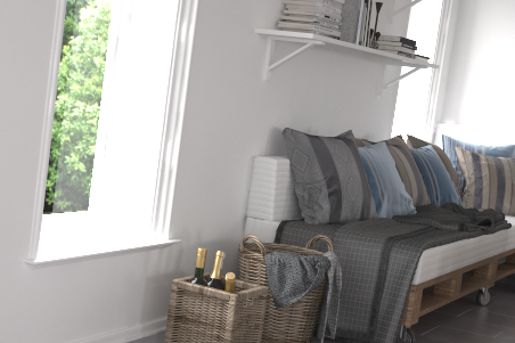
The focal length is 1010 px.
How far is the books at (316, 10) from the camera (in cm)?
456.0
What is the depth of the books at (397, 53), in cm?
541.3
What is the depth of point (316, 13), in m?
4.546
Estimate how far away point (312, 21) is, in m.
4.548
